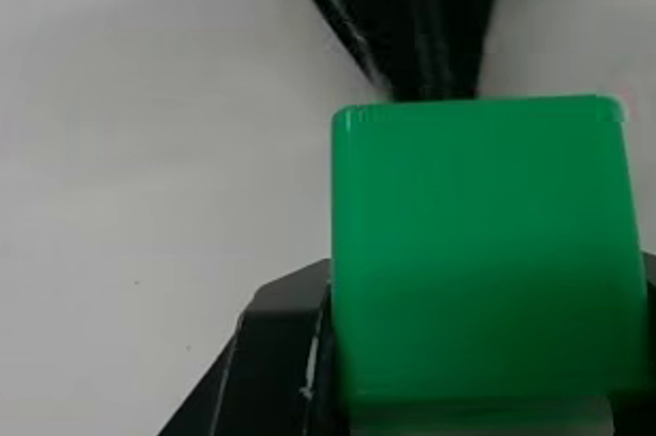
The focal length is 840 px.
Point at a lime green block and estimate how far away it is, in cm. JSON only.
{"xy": [488, 283], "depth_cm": 7.4}
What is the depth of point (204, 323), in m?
0.101
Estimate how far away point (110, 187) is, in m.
0.107
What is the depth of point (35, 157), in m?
0.109
